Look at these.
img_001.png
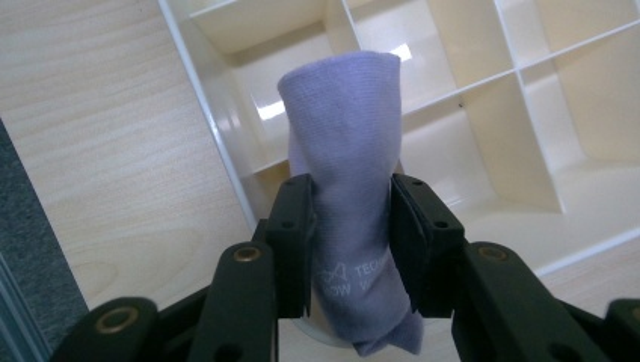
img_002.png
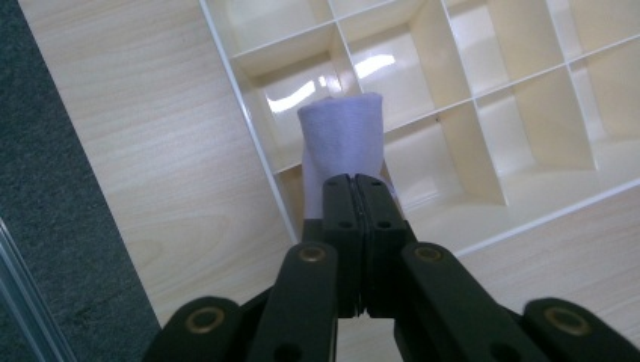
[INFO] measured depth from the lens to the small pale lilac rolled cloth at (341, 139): 0.112 m.
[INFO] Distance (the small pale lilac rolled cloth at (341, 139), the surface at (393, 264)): 0.049 m.
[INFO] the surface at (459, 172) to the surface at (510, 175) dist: 0.039 m.
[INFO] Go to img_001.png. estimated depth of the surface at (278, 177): 0.170 m.
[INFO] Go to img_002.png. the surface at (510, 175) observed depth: 0.230 m.
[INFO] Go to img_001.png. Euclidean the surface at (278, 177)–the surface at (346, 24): 0.079 m.
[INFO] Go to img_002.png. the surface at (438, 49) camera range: 0.193 m.
